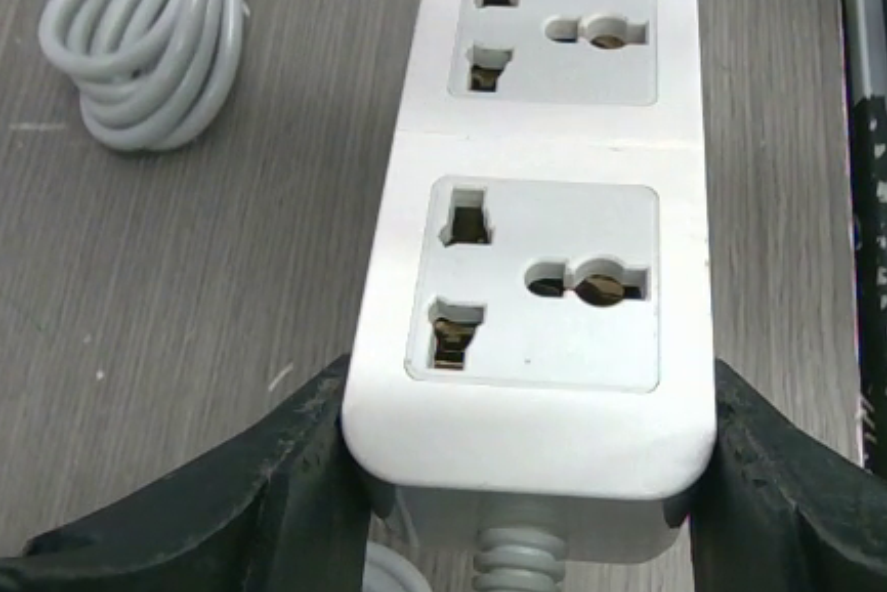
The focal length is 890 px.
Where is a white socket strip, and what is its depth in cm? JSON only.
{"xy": [529, 384], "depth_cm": 11.3}
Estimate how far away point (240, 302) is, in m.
0.263
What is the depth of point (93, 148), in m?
0.275
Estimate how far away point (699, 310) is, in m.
0.119
